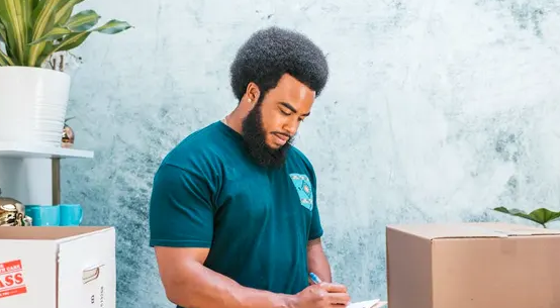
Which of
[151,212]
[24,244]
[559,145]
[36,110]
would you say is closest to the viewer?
[24,244]

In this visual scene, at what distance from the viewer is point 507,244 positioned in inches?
58.6

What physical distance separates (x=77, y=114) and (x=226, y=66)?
588 millimetres

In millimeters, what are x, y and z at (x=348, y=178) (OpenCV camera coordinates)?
(247, 88, 2125)

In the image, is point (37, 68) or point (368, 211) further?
point (368, 211)

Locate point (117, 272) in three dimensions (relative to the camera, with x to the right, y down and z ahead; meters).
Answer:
(-0.60, 0.44, 2.13)

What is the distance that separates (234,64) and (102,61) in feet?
2.64

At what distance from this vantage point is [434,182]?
2.13 m

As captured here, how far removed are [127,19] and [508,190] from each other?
1.52 metres

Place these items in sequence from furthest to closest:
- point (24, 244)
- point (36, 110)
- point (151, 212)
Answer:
1. point (36, 110)
2. point (151, 212)
3. point (24, 244)

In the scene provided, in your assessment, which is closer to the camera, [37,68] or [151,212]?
[151,212]

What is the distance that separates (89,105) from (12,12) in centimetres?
64

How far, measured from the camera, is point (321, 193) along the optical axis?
2.12m

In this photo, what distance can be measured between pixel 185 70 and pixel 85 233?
105 centimetres

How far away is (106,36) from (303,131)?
0.81m

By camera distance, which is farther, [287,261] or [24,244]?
[287,261]

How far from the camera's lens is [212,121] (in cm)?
213

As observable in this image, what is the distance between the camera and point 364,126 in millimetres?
2127

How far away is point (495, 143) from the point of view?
6.97 feet

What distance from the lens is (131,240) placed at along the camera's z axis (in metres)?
2.13

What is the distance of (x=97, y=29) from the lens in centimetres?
164

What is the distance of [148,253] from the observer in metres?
2.13

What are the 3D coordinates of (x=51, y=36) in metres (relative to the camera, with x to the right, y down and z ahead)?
(-0.62, -0.32, 1.55)
